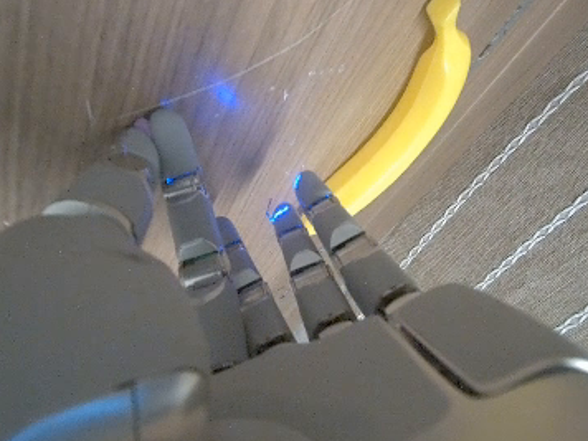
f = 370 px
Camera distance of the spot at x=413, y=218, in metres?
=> Depth: 0.451 metres.
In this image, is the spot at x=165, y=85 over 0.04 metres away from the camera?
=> yes
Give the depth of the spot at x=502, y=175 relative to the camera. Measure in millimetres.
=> That's 577 millimetres.
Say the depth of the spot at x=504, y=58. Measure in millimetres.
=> About 254 millimetres.
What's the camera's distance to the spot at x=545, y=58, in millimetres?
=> Depth: 312 millimetres.
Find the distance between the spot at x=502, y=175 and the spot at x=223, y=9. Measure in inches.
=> Looks like 22.8 inches.
